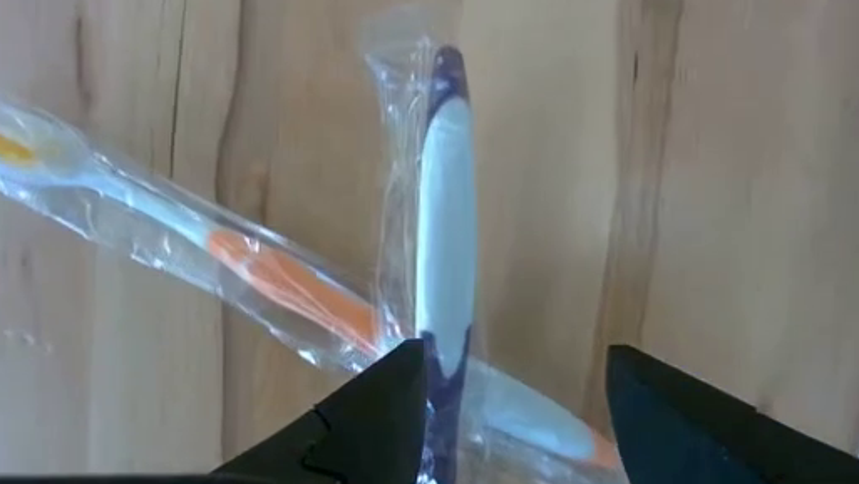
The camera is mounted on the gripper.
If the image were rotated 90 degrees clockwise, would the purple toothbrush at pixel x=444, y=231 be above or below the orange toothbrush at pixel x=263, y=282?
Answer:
below
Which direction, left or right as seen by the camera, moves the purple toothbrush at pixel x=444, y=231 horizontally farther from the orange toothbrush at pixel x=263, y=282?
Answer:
right
